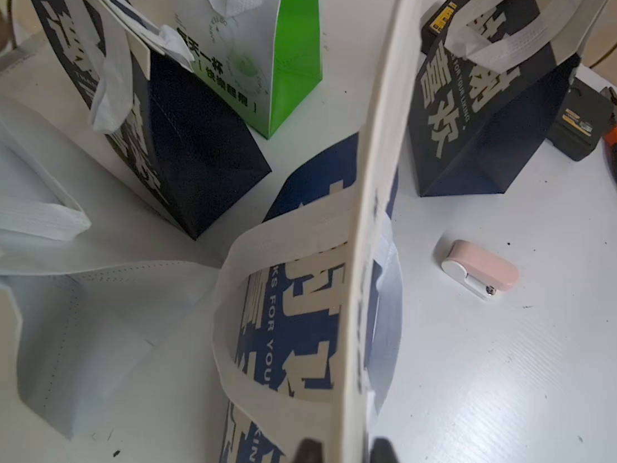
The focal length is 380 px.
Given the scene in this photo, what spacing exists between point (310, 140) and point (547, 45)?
0.752ft

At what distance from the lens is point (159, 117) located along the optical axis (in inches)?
9.26

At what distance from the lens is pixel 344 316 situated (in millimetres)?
77

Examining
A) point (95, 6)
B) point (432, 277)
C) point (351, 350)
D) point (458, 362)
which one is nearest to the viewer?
point (351, 350)

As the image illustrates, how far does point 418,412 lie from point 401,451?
0.033 metres

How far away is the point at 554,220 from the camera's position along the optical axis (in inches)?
15.41

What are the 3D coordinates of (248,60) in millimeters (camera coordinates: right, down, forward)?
(-49, -137, 336)

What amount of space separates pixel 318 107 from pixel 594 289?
1.143 feet

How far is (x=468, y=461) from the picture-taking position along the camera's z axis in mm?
298

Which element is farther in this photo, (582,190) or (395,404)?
(582,190)

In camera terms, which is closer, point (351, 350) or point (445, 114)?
point (351, 350)

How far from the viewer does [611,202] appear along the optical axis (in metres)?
0.405

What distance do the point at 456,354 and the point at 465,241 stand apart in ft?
0.334

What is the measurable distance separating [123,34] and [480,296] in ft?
1.109

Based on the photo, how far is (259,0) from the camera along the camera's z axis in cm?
29.0

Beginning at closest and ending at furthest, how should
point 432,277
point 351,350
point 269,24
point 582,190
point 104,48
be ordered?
point 351,350 < point 104,48 < point 269,24 < point 432,277 < point 582,190

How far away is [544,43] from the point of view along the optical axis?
247mm

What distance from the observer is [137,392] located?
30.7 centimetres

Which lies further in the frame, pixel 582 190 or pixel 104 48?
pixel 582 190

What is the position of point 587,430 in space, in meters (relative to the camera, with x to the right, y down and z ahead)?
(0.256, 0.171, 0.312)

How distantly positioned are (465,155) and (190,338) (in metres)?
0.280

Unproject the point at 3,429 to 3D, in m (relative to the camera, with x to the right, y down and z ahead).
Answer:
(-0.222, 0.137, 0.294)

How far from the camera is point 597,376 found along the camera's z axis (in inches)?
13.00
